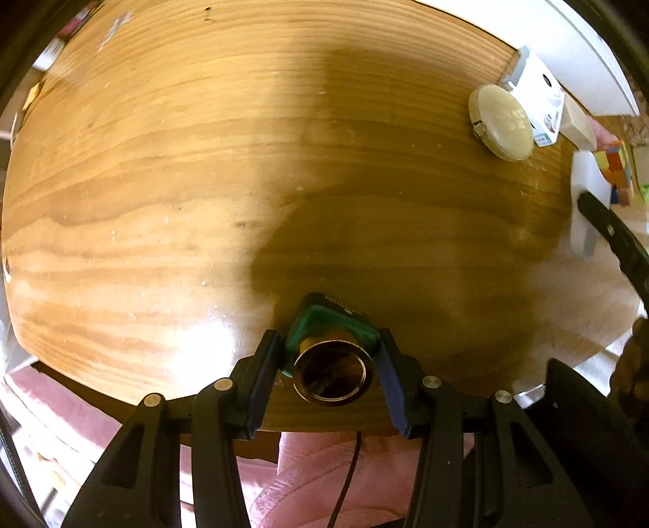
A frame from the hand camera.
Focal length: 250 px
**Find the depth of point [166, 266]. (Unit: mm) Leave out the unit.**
110

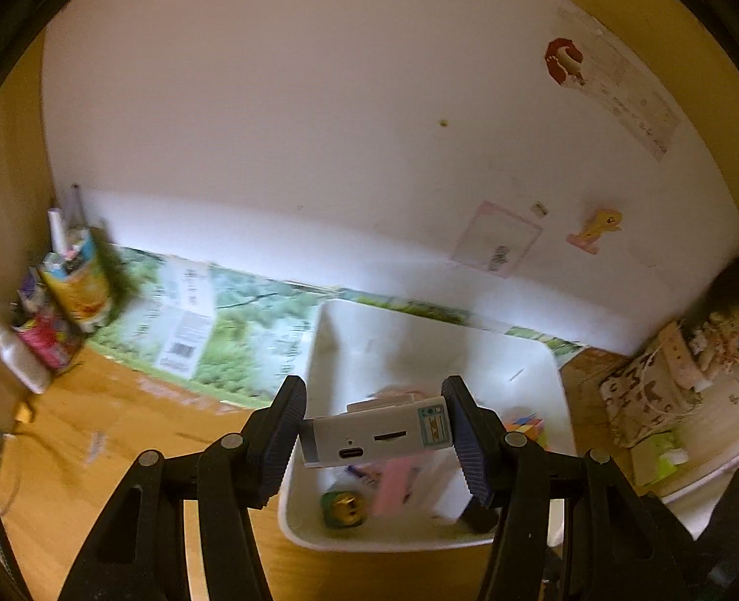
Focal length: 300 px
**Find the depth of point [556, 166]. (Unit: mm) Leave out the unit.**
196

